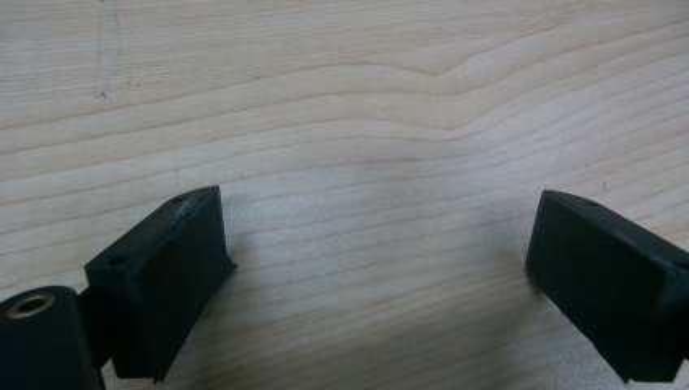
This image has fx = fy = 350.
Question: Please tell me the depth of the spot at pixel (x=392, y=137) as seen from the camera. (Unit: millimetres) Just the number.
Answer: 118

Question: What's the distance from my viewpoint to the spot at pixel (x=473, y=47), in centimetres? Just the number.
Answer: 13.7

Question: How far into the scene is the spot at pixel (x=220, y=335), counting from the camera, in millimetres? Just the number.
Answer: 92

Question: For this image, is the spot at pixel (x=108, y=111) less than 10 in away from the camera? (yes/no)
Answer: yes

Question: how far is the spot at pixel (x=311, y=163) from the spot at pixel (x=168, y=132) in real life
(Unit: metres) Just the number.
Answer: 0.051

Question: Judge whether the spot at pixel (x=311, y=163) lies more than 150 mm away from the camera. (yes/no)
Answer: no

